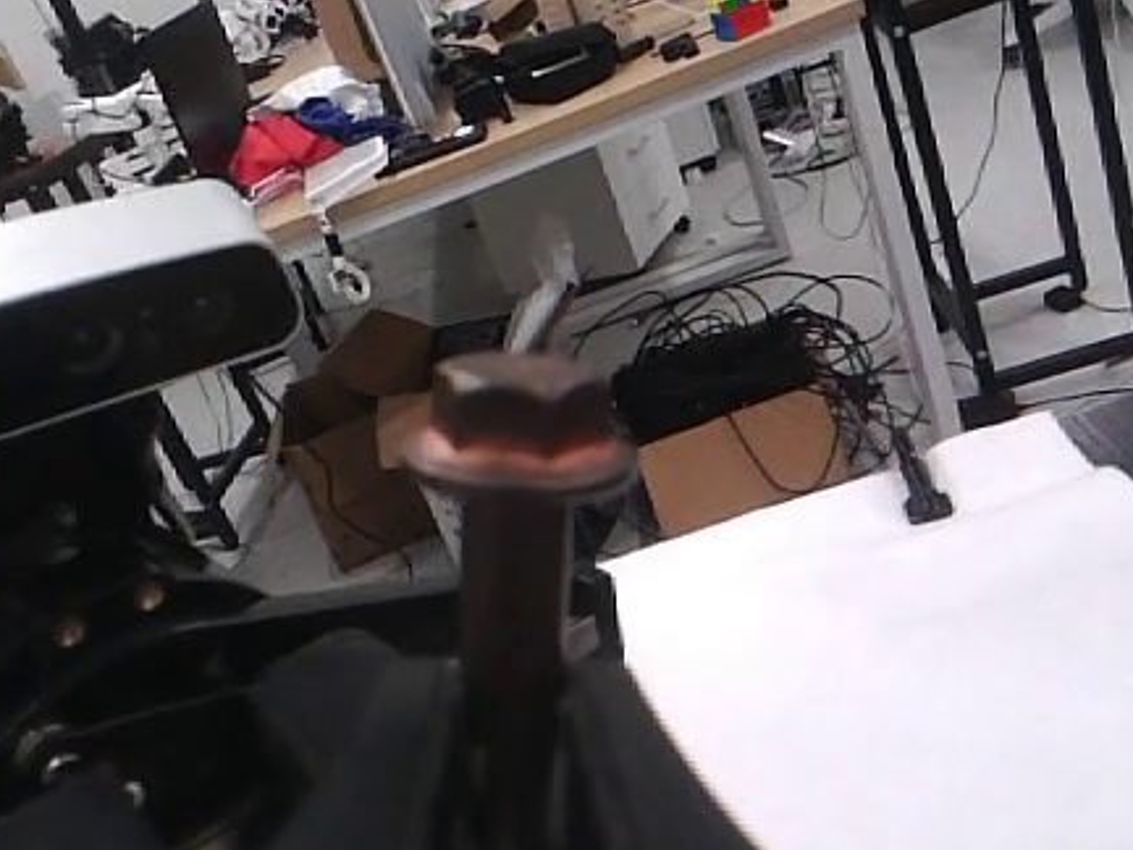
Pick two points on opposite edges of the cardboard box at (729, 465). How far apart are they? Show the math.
Real span ≈ 29.2 cm
Edges: (652, 491), (834, 431)
Apparent span = √((834 - 652)² + (491 - 431)²) = 192 px
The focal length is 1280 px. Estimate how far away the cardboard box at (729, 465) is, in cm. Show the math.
Depth = focal length · real span / apparent span = 1280 · 29.2 / 192 = 194.7 cm
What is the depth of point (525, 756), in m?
0.108
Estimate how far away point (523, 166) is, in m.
1.716
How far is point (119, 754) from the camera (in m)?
0.180
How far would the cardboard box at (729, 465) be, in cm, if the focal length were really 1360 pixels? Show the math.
Depth = focal length · real span / apparent span = 1360 · 29.2 / 192 = 206.8 cm
